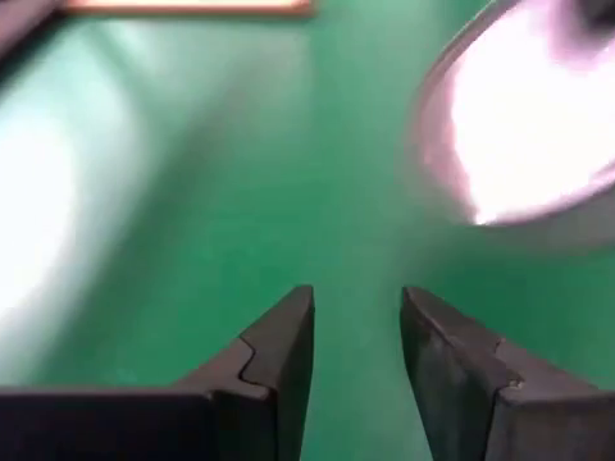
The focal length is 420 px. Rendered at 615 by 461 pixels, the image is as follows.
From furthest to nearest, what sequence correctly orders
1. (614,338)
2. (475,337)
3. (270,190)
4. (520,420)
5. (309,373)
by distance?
(270,190)
(614,338)
(309,373)
(475,337)
(520,420)

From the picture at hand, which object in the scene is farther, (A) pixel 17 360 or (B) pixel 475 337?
(A) pixel 17 360

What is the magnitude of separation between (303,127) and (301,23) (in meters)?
0.125

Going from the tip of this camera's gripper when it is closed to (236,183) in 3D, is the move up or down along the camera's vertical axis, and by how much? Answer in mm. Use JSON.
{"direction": "up", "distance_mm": 48}

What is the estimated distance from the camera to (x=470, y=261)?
19.2 cm

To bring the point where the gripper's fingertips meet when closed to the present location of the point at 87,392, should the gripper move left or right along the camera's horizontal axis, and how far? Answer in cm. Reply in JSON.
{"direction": "left", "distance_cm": 3.3}

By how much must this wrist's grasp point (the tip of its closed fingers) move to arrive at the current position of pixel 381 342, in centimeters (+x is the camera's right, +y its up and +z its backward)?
(1.7, -2.8, -6.9)

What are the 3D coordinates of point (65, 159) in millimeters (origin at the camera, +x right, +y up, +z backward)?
(-165, 49, -289)

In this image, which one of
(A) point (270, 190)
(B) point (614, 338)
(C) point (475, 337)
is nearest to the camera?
(C) point (475, 337)

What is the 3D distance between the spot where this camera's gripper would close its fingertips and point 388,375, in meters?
0.074

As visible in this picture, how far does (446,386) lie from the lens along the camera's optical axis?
74 millimetres

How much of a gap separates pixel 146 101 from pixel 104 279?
15.2 cm

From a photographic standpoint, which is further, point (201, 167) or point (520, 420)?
point (201, 167)

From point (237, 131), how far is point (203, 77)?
7.5 centimetres

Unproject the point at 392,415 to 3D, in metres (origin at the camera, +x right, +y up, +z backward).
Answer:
(0.033, -0.072, -0.159)

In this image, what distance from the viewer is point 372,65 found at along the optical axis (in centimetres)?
29.2

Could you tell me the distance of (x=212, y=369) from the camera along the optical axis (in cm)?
6.3

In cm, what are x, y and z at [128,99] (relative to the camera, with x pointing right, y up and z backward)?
(-13.5, 10.0, -32.0)

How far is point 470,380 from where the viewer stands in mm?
65

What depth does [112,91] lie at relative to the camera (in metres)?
0.329

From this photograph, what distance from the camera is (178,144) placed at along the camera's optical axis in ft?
0.914

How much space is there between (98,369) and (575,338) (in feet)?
0.689

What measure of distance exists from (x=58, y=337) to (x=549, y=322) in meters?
0.228

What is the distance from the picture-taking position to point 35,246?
24.6 cm

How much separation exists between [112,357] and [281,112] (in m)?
0.178

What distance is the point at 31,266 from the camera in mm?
237

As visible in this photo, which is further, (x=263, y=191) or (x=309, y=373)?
(x=263, y=191)
